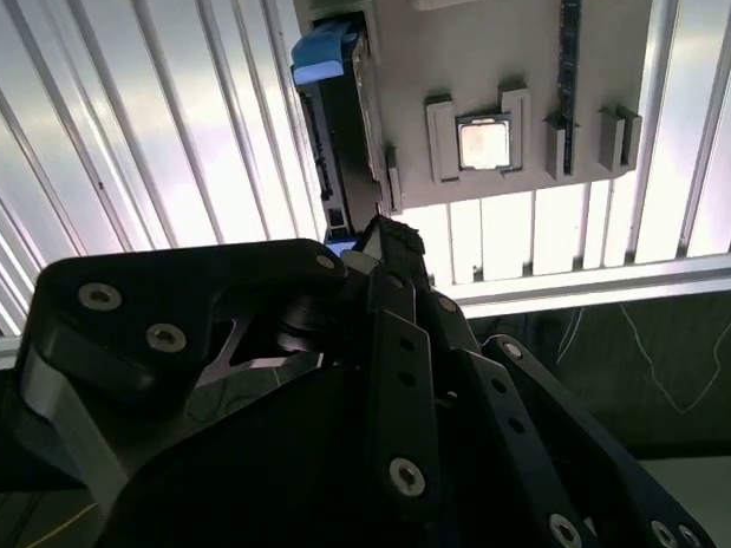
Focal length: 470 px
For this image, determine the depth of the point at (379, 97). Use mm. 303 mm
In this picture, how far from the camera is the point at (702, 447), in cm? 166.1 cm
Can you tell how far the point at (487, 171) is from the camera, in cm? 32.7 cm
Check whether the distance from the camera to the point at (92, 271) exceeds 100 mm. No
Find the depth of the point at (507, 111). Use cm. 29.9 cm
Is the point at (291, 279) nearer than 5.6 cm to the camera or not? No
